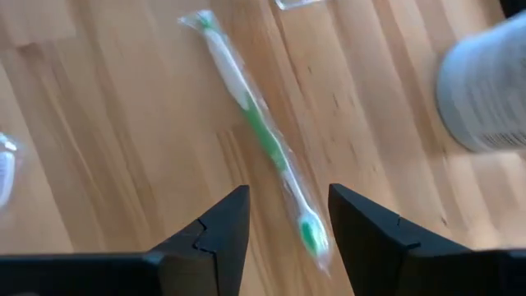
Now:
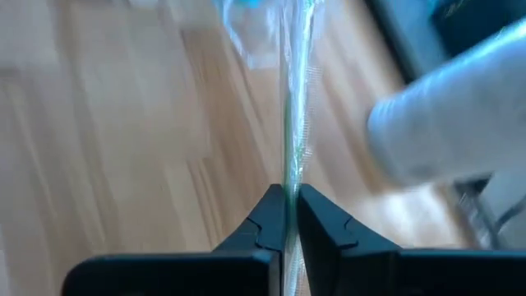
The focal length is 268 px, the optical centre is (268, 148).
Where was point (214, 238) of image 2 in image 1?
hidden
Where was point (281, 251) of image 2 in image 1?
on the gripper
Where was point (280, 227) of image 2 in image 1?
on the gripper
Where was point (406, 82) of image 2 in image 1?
[511, 8]
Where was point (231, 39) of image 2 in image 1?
out of view
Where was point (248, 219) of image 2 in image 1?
on the gripper
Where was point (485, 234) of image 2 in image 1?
out of view
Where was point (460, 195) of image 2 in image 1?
out of view
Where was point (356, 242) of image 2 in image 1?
on the gripper
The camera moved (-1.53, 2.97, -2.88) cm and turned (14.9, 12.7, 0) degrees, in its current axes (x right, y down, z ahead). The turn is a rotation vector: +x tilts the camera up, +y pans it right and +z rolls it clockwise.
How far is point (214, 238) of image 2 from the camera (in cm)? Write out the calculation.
In image 1: hidden, so can't triangulate
Depth by eye ≈ 19.0 cm
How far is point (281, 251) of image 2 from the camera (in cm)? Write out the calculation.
In image 1: it moves with the camera, so can't triangulate
Depth by eye ≈ 6.1 cm
